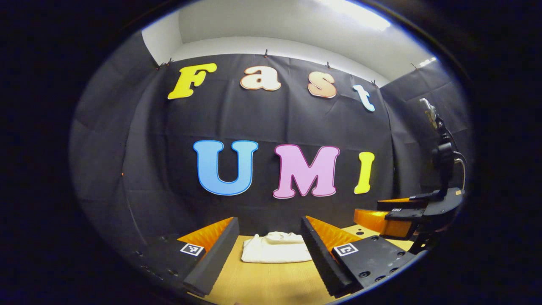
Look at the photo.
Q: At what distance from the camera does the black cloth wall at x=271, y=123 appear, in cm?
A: 68.1
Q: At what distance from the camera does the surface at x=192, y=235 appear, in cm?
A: 8.3
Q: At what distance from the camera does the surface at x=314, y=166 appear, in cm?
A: 68.5
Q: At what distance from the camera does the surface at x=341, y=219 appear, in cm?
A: 71.8
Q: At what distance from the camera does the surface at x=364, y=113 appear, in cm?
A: 71.9
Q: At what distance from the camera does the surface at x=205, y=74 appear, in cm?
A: 64.3
